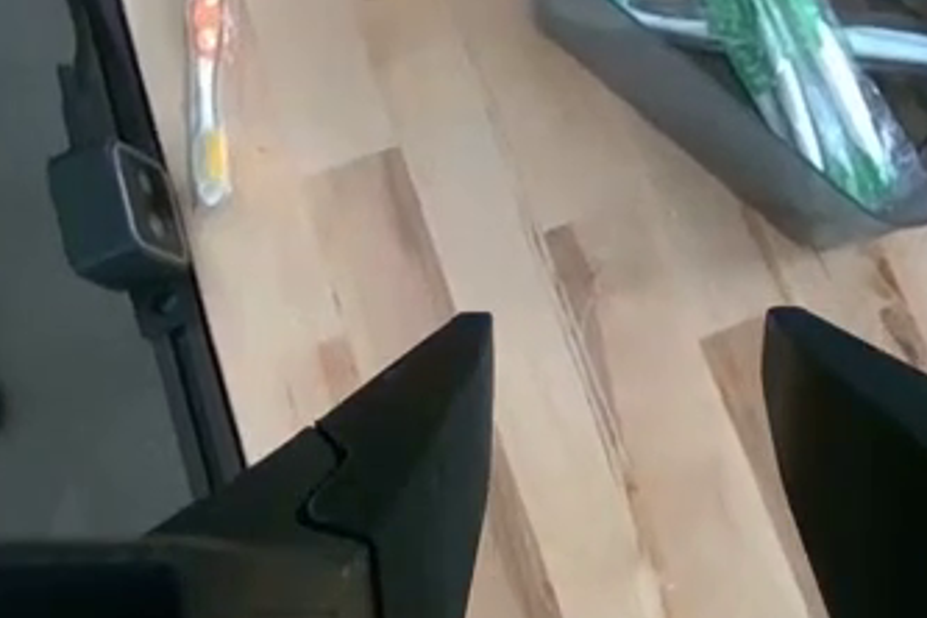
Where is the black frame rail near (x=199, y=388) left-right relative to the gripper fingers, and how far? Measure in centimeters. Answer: Left 15.2 centimeters.
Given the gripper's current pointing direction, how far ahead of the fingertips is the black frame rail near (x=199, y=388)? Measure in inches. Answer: 8.2 inches.
